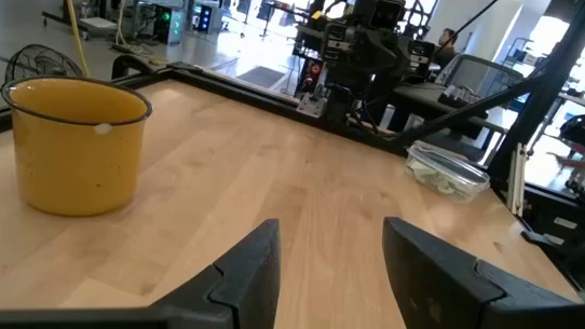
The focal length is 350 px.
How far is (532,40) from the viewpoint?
375.2 centimetres

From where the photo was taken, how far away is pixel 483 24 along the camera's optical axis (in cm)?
403.6

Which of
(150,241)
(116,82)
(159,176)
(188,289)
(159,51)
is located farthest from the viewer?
(159,51)

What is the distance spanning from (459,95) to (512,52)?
349.9cm

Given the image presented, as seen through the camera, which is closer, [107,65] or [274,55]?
[107,65]

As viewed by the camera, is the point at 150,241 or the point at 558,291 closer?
the point at 150,241

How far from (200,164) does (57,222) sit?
0.624 feet

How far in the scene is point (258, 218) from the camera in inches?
15.70

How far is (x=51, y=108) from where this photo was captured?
327 mm

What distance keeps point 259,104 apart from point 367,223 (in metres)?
0.401

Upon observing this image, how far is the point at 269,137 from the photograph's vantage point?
2.047ft

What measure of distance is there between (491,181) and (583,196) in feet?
0.734

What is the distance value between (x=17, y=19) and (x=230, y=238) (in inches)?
187.74

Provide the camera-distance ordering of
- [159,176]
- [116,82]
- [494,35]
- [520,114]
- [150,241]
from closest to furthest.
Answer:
[150,241] → [159,176] → [116,82] → [520,114] → [494,35]

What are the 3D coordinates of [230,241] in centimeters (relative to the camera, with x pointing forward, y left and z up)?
(35.1, 6.2, -7.7)

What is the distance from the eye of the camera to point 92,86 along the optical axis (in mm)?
354

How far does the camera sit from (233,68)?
178.65 inches

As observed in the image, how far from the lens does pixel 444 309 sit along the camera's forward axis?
2.74 inches

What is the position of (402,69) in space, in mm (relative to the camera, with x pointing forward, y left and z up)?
(501, -158, 137)

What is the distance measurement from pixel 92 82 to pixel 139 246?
0.580ft

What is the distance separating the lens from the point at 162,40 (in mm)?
4909

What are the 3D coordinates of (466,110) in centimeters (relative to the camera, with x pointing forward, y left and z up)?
(70.1, -35.3, 10.9)

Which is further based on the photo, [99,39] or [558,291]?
[99,39]
